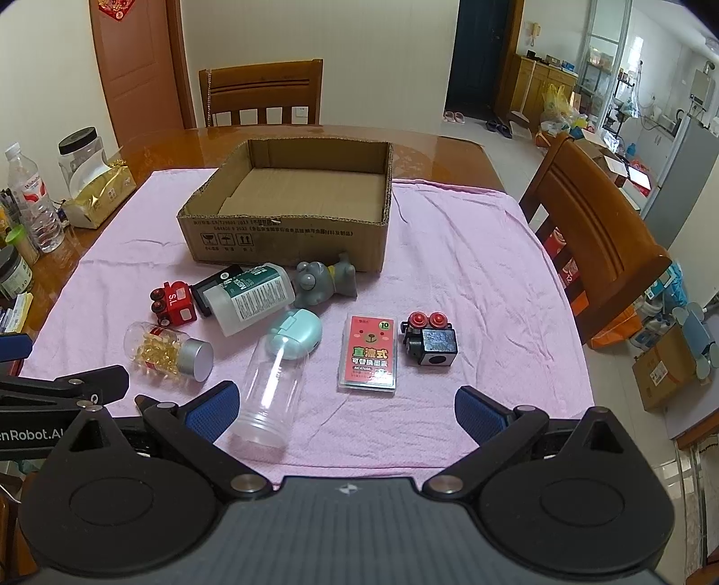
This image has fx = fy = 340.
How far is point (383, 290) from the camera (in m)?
0.393
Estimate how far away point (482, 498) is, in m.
0.050
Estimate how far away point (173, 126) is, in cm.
186.8
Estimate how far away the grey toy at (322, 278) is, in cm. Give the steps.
True size ≈ 4.1 cm
Edges: (319, 262), (327, 300)
Size in pixels = √((327 − 319)² + (300 − 262)²) = 39 px
Distance from the camera = focal length × true size ÷ size in pixels = 340 × 4.1 ÷ 39 = 35.7 cm
